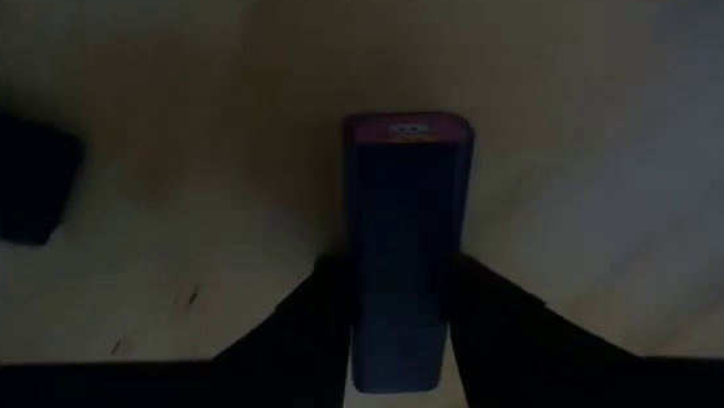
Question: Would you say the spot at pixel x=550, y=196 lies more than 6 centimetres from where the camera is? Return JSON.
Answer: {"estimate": true}

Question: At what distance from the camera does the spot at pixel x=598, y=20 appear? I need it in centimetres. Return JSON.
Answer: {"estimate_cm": 7.6}

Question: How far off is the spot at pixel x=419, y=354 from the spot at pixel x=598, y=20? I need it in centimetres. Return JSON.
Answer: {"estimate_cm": 8.1}

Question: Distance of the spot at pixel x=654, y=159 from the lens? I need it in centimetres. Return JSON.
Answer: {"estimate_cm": 9.4}

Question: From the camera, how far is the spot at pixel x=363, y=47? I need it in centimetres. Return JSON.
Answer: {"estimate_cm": 7.4}

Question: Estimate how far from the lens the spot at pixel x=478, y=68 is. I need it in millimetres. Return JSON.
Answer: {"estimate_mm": 77}

